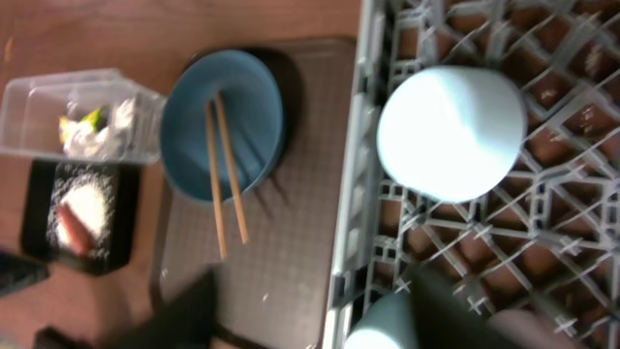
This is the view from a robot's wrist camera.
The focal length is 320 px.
Relative to the gripper, the wooden chopstick at (229, 155) is on the left.
The along-axis distance from the fingertips to the wooden chopstick at (229, 155) works out to 30.5 centimetres.
